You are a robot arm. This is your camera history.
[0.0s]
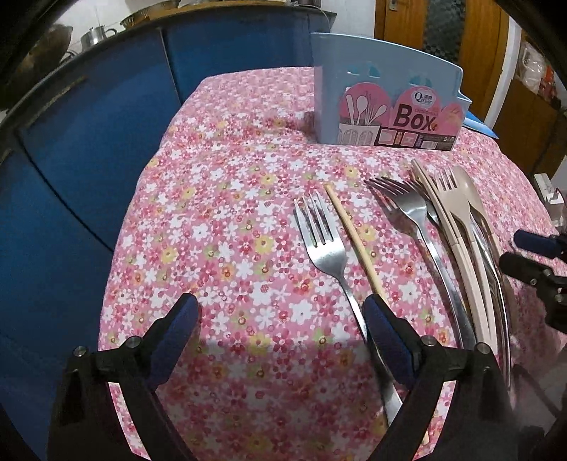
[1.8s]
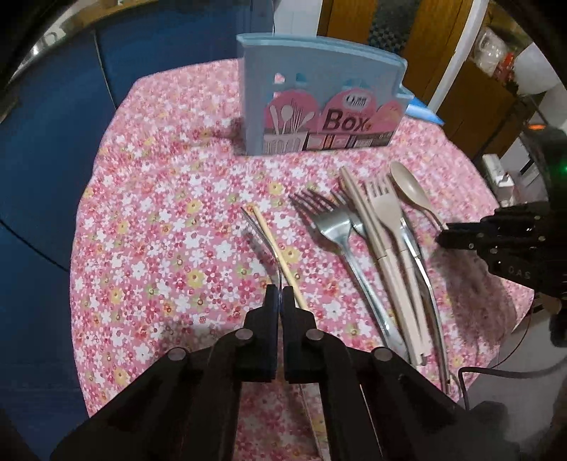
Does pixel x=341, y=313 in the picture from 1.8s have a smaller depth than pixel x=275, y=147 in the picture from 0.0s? yes
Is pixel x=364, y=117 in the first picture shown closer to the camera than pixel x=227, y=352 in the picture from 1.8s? no
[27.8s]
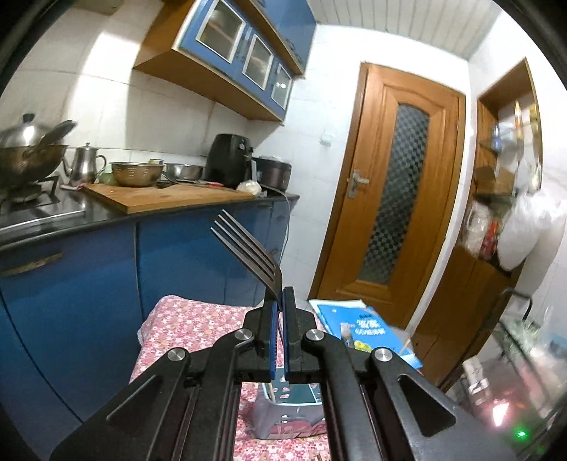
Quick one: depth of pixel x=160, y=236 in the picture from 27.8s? about 522 mm
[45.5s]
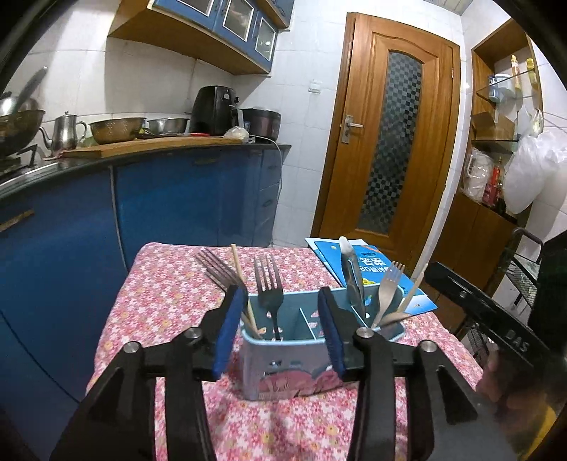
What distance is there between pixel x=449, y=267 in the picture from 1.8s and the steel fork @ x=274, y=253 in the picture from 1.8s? about 168 mm
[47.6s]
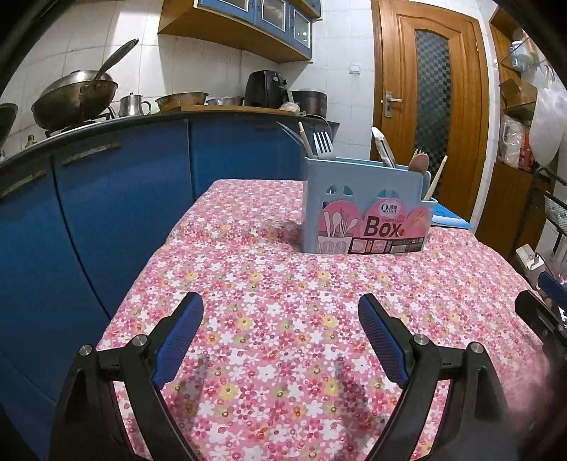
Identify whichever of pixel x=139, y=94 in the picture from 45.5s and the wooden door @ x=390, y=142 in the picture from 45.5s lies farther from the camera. the wooden door @ x=390, y=142 in the picture from 45.5s
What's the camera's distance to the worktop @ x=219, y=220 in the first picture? about 152 mm
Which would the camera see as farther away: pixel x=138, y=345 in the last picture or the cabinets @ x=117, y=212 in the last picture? the cabinets @ x=117, y=212 in the last picture
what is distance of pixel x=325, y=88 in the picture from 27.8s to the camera about 1342 mm
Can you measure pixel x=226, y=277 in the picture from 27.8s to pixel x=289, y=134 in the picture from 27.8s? about 1137 mm
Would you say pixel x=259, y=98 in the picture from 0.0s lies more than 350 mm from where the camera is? no
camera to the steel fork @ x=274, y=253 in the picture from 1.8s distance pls about 155 mm
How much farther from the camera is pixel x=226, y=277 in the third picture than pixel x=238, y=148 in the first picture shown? 760 mm
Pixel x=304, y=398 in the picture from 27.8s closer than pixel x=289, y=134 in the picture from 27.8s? yes
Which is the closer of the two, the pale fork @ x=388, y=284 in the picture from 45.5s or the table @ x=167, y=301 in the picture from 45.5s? the pale fork
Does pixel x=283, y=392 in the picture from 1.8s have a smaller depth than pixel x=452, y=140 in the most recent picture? yes
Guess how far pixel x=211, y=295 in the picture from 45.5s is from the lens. about 330 mm
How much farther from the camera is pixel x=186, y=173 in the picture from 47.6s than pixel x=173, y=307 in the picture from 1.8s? 432 mm
